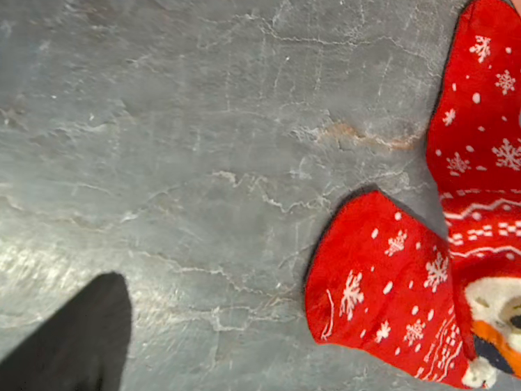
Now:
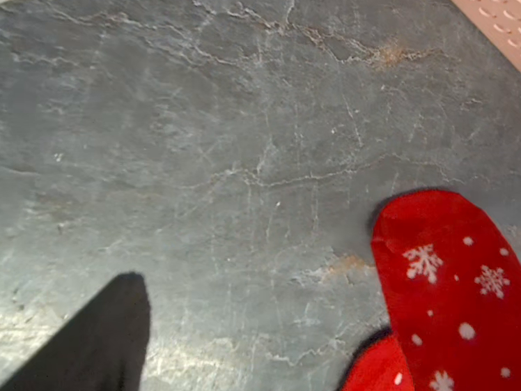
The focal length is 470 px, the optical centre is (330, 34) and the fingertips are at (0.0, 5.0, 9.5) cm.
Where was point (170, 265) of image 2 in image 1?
[188, 92]
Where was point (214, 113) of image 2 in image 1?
out of view
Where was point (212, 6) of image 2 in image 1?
out of view
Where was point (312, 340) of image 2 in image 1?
[303, 193]
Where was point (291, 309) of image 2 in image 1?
[288, 159]
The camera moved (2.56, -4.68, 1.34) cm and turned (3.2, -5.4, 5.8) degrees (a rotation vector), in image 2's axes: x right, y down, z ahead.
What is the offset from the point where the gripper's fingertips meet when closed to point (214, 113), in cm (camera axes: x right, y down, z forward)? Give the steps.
Same point in image 1: out of view, so can't triangulate
Estimated depth ~ 19.2 cm
Right of the camera ~ -4.7 cm
Down from the camera ~ 3.0 cm
Offset = (right, down, depth) - fingertips = (-4.7, 3.0, 19.2) - (0.0, 5.0, 9.5) = (-4.7, -2.0, 9.7) cm
Is that point where the fingertips would close? no
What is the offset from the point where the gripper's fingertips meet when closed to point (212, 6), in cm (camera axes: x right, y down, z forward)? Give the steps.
Same point in image 1: out of view, so can't triangulate
Estimated depth ~ 18.8 cm
Right of the camera = (x - centre x) * depth / focal length = (212 - 330) * 18.8 / 470 = -4.7 cm
Down from the camera = (y - centre y) * depth / focal length = (6 - 34) * 18.8 / 470 = -1.1 cm
Offset = (right, down, depth) - fingertips = (-4.7, -1.1, 18.8) - (0.0, 5.0, 9.5) = (-4.7, -6.1, 9.3) cm
Is that point where the fingertips would close? no
